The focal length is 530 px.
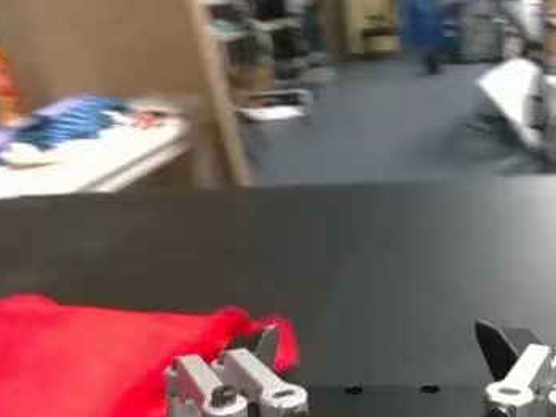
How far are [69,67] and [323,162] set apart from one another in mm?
1959

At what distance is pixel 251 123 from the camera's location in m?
4.62

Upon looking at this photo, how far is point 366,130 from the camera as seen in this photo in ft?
12.63

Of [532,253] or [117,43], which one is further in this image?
[117,43]

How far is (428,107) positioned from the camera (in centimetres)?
411.5

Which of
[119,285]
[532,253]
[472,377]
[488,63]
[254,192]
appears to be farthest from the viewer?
[488,63]

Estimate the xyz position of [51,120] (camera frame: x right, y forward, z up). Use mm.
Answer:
(-421, 1075, 167)

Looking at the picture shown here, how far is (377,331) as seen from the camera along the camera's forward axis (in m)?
0.35

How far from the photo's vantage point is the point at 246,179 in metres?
1.19

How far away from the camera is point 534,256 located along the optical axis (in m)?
0.39

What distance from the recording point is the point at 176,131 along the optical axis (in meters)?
1.18

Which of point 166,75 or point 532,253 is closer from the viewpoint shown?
point 532,253

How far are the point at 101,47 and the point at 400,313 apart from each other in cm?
143.2

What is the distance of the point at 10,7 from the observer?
1.55m

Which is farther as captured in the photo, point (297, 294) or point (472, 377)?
point (297, 294)

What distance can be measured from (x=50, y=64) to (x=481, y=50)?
4.98 meters

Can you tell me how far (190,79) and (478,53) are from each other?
481.5 centimetres

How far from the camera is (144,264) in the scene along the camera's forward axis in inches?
20.80

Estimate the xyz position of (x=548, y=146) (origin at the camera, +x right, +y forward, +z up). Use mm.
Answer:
(1162, 2127, 268)

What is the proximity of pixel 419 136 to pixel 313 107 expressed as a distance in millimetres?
1585

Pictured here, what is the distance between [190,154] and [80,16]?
0.55m

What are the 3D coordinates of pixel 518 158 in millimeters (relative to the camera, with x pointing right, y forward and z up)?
(1308, 2722, 270)

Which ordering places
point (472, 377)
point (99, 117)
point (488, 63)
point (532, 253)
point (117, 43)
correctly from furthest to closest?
point (488, 63), point (117, 43), point (99, 117), point (532, 253), point (472, 377)
